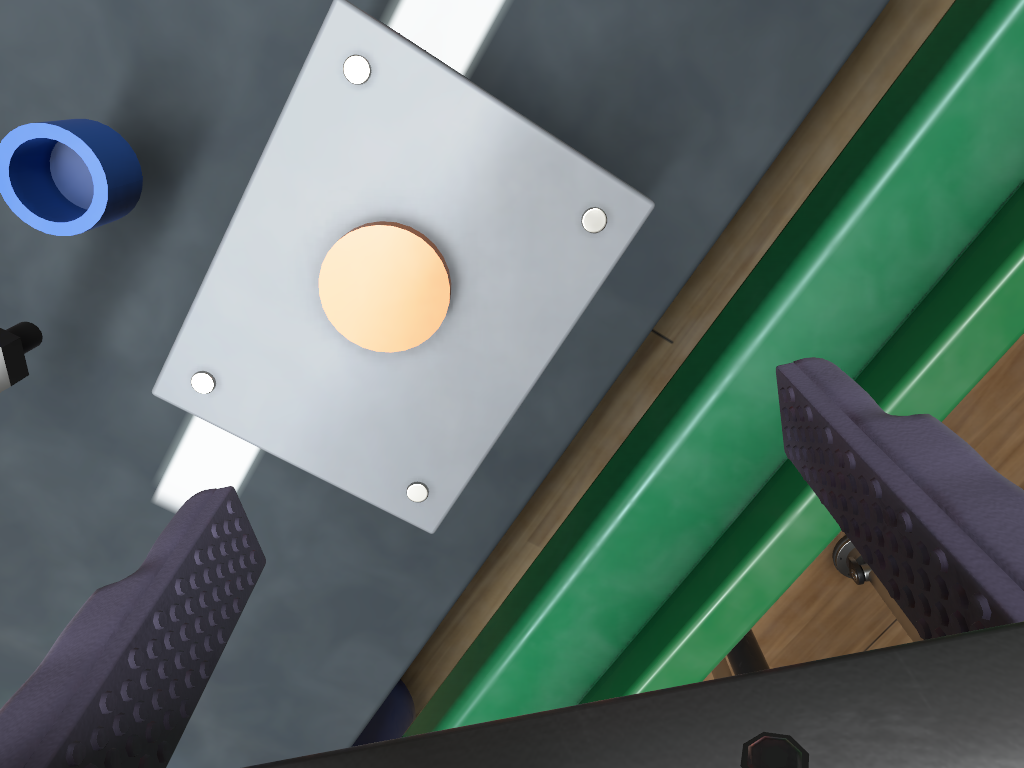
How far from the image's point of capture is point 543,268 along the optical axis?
0.979ft

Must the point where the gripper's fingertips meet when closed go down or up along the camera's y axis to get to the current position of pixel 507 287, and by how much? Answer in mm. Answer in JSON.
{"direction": "up", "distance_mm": 57}

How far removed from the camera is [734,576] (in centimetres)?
36.8

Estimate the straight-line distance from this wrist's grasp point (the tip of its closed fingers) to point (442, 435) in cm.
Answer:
17.8

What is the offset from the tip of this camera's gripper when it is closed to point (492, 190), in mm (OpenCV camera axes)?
(-7, -92, 135)

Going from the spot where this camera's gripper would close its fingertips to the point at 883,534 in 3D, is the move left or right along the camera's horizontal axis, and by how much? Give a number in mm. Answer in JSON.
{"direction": "right", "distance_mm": 55}

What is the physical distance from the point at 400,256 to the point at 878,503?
216mm

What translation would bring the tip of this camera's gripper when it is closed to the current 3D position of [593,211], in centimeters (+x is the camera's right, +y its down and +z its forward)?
(3.3, -8.4, 13.6)

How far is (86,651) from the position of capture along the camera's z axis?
109 mm

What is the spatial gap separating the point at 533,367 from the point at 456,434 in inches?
1.82

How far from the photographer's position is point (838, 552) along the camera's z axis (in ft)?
4.359

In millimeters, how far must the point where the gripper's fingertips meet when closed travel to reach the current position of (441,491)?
191

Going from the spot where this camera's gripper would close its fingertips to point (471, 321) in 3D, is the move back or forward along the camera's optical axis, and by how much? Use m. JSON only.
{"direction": "forward", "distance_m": 0.155}

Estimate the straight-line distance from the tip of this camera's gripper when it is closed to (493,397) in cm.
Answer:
16.9

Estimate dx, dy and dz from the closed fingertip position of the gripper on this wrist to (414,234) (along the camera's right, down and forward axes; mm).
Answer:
(-37, -75, 133)

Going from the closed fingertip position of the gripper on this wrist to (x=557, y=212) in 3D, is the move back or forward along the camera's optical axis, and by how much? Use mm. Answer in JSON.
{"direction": "forward", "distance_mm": 138}

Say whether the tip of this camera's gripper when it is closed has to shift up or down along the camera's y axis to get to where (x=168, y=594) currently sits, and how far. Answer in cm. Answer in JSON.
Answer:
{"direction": "down", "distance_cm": 1.7}

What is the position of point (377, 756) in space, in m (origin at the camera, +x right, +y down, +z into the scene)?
(-0.011, 0.032, 0.063)

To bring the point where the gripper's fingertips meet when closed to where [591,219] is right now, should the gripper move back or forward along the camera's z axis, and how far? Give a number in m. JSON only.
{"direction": "forward", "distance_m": 0.137}

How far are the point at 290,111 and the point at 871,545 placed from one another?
247 mm
